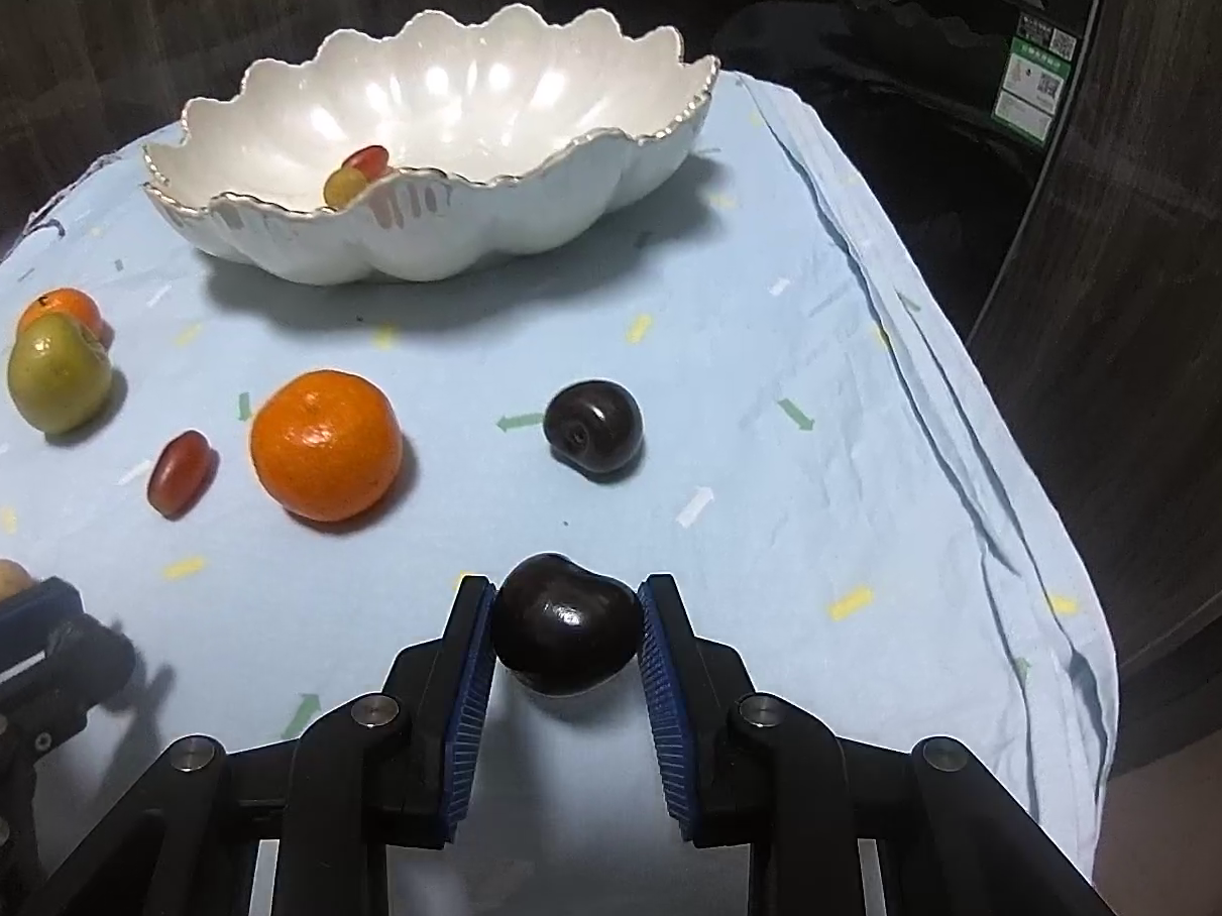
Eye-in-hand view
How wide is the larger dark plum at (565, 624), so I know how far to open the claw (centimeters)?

My estimate is 2.7cm.

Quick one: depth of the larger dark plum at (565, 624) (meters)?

The larger dark plum at (565, 624) sits about 0.107m away.

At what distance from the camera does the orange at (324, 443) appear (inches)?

Close to 6.2in.

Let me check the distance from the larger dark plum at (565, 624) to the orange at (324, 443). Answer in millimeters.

It's about 87mm.

